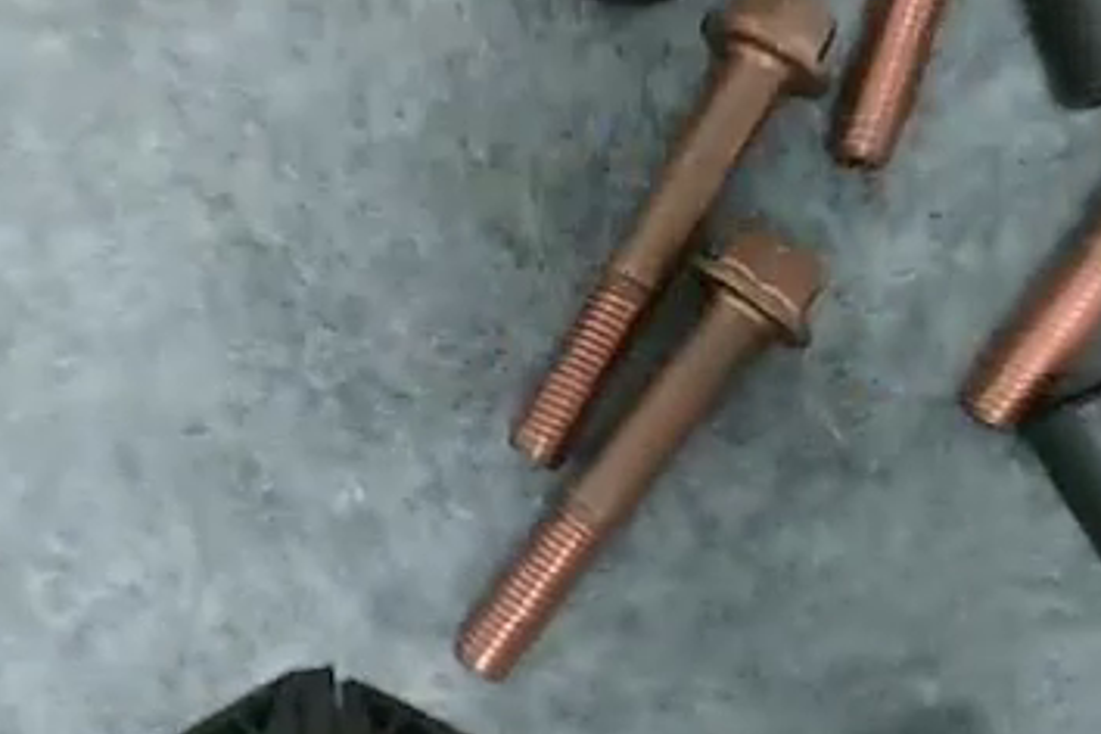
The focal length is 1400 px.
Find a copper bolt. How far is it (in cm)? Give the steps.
Pixel: (769, 284)
Edges: (461, 632), (804, 250)
Span in the image = √((804 − 461)² + (632 − 250)²) = 513 px
True span ≈ 7.3 cm
Depth = focal length × true span ÷ span in the image = 1400 × 7.3 ÷ 513 = 19.9 cm
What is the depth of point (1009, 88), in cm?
20.7
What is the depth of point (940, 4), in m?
0.202
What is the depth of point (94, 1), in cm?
22.2
